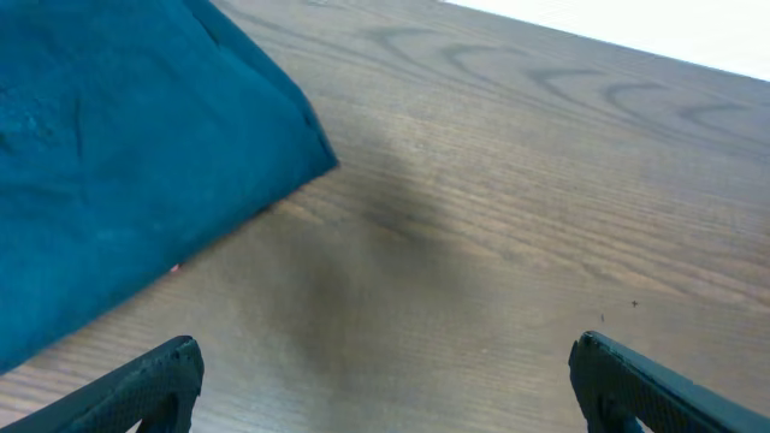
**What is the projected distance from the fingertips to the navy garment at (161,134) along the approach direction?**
19.2 cm

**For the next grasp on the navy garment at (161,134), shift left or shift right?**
Left

